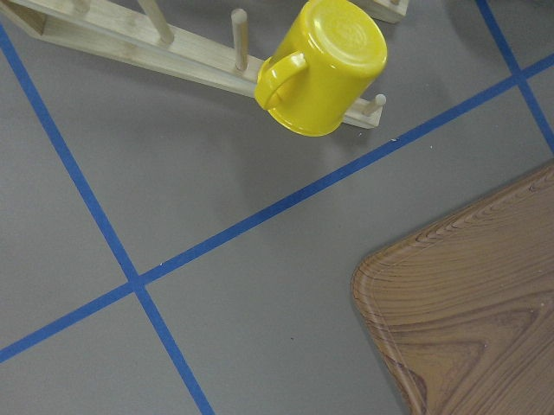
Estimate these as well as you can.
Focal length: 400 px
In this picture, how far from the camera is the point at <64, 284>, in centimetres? around 35.0 cm
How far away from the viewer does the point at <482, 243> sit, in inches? around 14.2 in
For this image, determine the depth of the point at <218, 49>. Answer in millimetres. around 305 mm
